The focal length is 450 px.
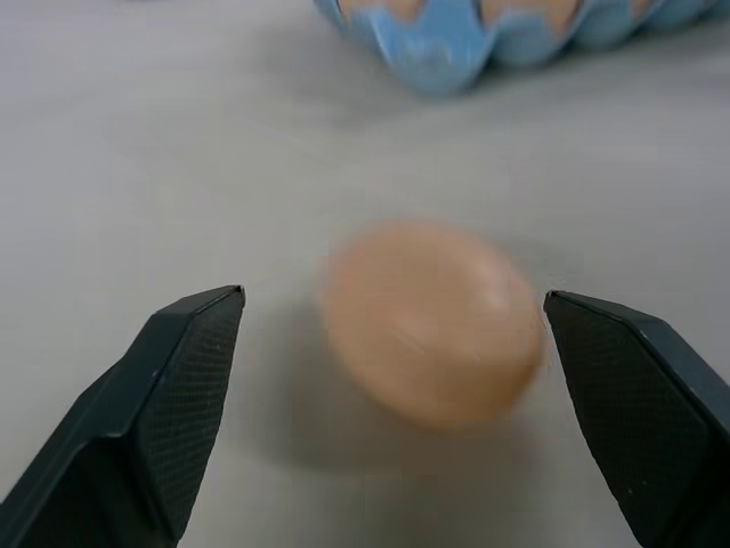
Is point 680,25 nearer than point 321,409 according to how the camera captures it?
No

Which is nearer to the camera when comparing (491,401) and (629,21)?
(491,401)

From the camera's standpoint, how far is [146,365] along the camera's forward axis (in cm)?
6.4

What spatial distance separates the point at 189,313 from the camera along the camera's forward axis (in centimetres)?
7.5

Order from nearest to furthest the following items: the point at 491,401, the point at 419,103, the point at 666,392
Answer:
the point at 666,392
the point at 491,401
the point at 419,103

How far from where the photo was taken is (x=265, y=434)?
0.09 meters

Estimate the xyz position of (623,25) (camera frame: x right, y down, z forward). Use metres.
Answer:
(0.119, -0.113, 0.200)

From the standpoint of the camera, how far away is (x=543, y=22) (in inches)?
6.97

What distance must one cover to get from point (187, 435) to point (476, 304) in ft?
0.20

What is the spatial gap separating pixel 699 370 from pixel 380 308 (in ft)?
0.19

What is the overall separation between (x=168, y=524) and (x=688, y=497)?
0.07 metres

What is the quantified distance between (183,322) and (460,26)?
0.17 meters

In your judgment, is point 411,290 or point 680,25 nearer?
point 411,290

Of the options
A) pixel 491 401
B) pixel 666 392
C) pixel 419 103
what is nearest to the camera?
pixel 666 392

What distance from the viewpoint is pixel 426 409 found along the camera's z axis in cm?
8.9

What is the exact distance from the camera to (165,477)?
0.06 m

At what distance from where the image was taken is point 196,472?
0.07 metres

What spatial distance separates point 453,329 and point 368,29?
171mm

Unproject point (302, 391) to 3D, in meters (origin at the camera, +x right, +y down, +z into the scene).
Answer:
(-0.012, 0.025, 0.095)

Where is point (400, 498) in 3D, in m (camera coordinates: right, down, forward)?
(0.007, 0.040, 0.078)

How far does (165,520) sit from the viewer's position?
6.3 cm

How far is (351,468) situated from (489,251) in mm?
59

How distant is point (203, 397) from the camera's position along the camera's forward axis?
7.6cm
